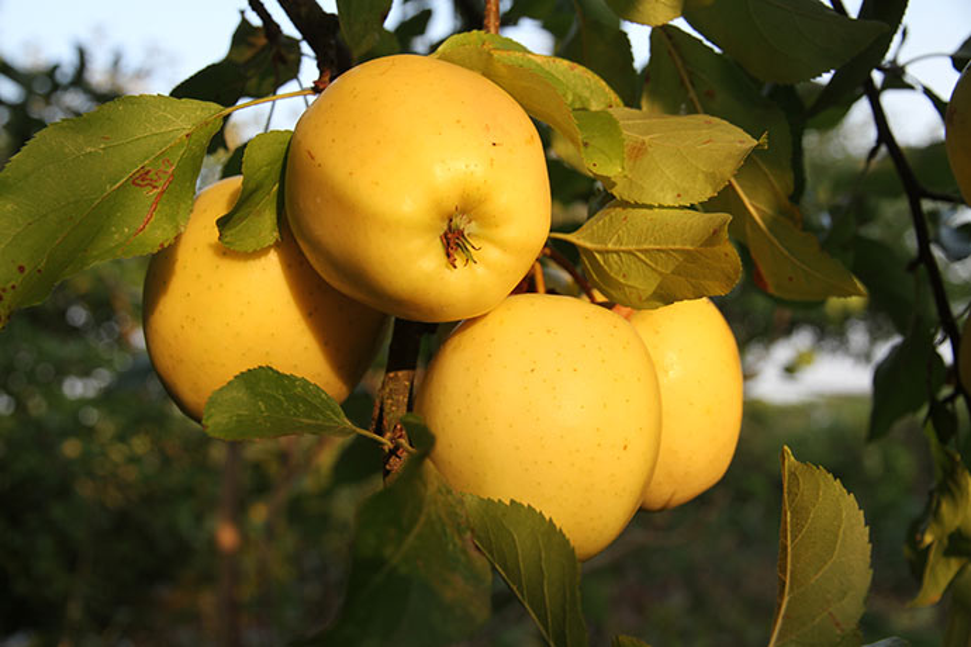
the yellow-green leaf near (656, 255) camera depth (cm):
34.9
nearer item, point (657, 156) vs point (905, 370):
point (657, 156)
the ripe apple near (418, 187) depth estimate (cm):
31.7
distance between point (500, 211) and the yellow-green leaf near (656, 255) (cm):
5.3
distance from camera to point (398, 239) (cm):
31.9
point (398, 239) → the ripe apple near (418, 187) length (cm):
1.5
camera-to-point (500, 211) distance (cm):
32.6
